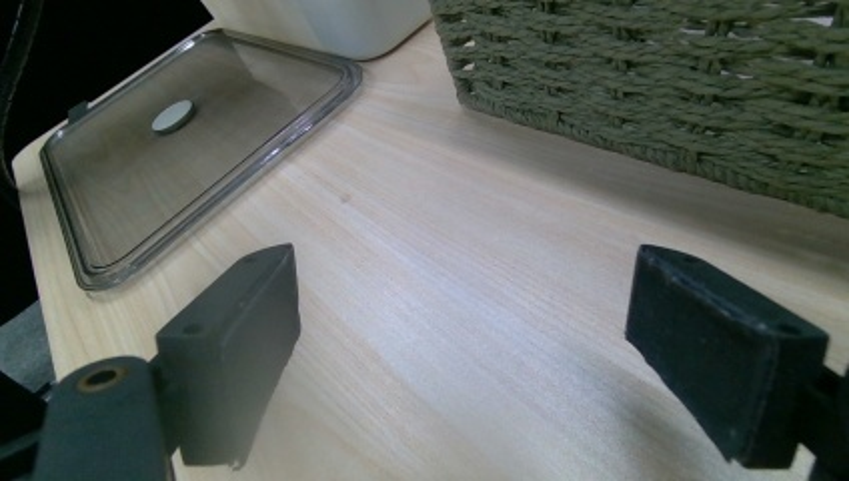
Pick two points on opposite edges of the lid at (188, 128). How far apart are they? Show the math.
Physical span ≈ 20.3 cm
Endpoints: (63, 227), (292, 48)
Span in the image = √((292 − 63)² + (227 − 48)²) = 291 px
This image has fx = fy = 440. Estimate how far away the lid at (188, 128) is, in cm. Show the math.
Depth = focal length × physical span ÷ span in the image = 440 × 20.3 ÷ 291 = 30.7 cm
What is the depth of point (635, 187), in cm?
15.9
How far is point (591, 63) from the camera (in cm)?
15.2
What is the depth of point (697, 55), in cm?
12.5
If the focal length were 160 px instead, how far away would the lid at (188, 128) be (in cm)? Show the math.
Depth = focal length × physical span ÷ span in the image = 160 × 20.3 ÷ 291 = 11.2 cm
